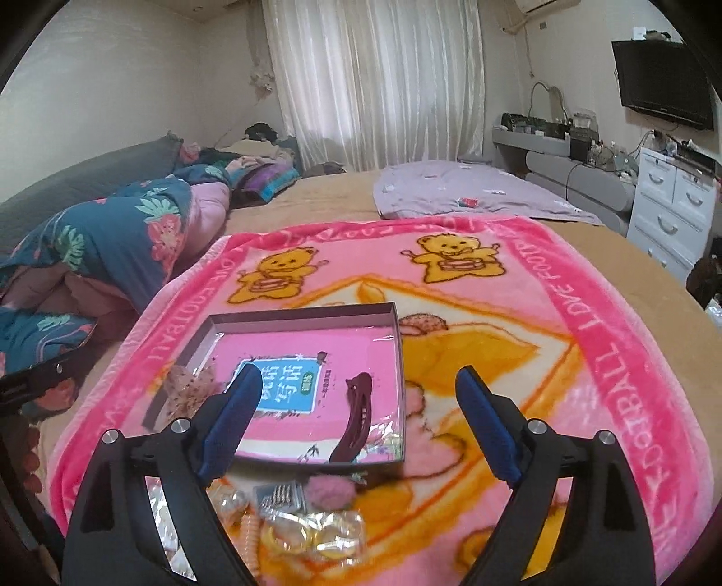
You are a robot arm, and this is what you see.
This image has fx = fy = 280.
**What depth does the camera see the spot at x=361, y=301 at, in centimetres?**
The depth is 45 cm.

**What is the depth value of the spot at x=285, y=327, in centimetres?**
Depth: 41 cm.

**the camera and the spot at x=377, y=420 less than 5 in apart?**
no

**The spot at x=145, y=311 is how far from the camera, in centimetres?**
That's 47 cm.

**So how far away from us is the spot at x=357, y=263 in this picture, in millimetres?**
Around 565 mm.

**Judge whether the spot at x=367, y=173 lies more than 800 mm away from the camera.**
yes

